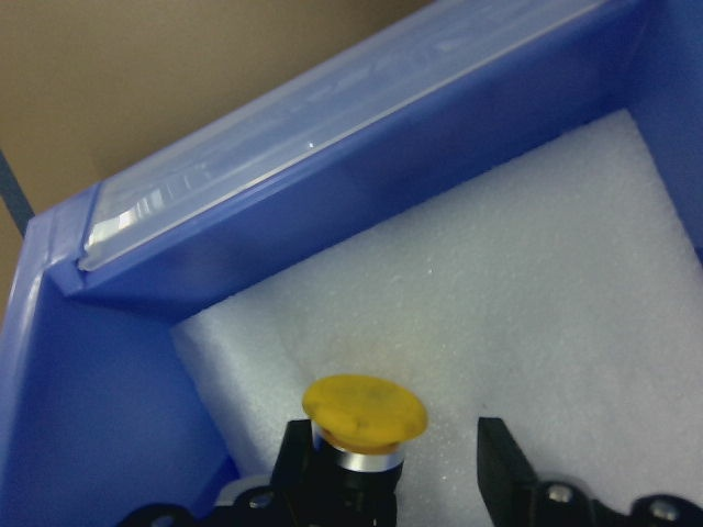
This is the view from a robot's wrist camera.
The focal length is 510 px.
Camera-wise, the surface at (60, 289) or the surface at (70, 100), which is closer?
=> Of the surface at (60, 289) and the surface at (70, 100), nearest the camera position is the surface at (60, 289).
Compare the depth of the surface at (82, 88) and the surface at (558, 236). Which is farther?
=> Looking at the surface at (82, 88) and the surface at (558, 236), the one further back is the surface at (82, 88).
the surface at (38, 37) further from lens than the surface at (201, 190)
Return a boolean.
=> true
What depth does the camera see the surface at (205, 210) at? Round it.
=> The surface at (205, 210) lies at roughly 14 centimeters from the camera.
